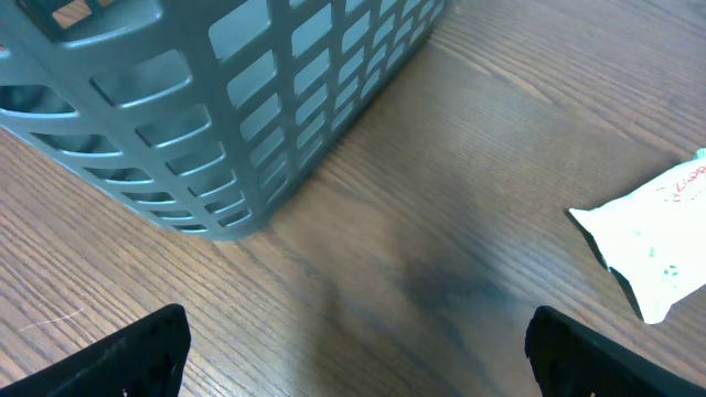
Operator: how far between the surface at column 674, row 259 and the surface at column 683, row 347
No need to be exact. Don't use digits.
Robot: Six centimetres.
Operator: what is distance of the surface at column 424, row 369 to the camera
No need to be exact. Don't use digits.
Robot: Twenty-two centimetres.
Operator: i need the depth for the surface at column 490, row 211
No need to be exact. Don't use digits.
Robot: Twenty-seven centimetres.
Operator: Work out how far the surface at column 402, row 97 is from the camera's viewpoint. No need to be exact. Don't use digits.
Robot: Thirty-two centimetres.
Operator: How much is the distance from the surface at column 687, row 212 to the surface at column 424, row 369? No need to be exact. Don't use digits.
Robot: Twenty-one centimetres.
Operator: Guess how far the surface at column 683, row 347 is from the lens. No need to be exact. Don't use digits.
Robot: Twenty-three centimetres.
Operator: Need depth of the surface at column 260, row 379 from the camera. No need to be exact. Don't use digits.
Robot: Twenty-one centimetres.
